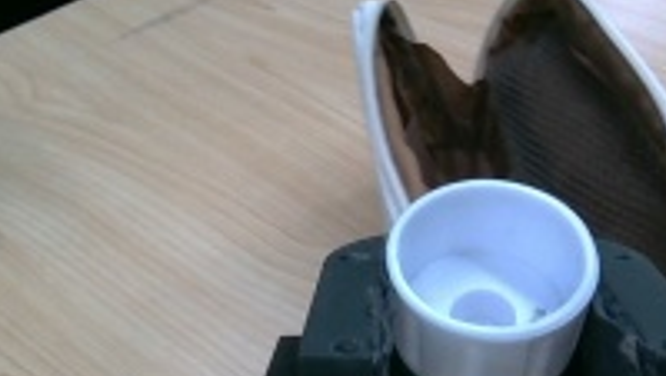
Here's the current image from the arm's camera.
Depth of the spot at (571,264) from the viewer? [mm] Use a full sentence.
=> The distance between the camera and the spot at (571,264) comes out to 87 mm.
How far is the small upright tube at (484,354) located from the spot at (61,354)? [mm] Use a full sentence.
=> The segment joining the small upright tube at (484,354) and the spot at (61,354) has a length of 263 mm.
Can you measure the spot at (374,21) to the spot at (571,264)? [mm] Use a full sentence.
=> The distance separating the spot at (374,21) and the spot at (571,264) is roughly 190 mm.
